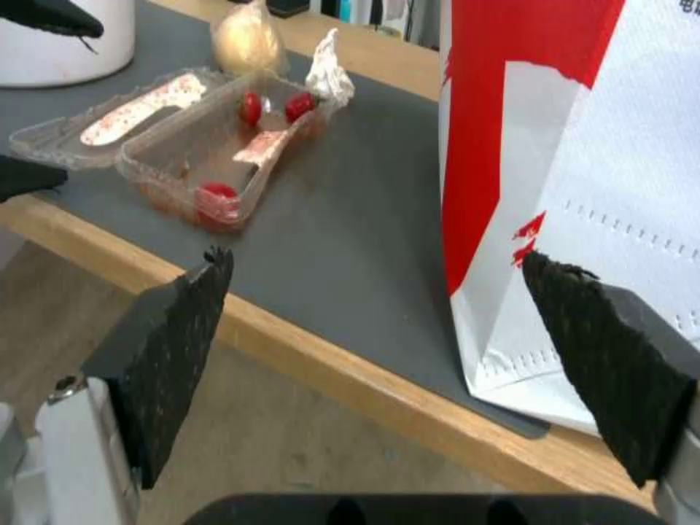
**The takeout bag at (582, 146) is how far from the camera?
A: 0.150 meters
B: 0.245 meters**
A

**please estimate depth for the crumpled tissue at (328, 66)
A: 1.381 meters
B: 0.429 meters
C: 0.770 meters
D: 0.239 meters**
B

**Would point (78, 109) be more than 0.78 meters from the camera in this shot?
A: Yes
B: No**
B

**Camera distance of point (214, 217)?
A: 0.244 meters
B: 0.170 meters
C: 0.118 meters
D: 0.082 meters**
A

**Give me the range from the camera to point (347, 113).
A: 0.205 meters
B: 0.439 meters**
B

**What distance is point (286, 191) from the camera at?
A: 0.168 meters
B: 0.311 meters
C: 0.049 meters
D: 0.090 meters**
B

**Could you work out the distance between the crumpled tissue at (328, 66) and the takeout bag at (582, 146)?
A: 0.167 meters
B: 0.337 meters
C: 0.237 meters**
B

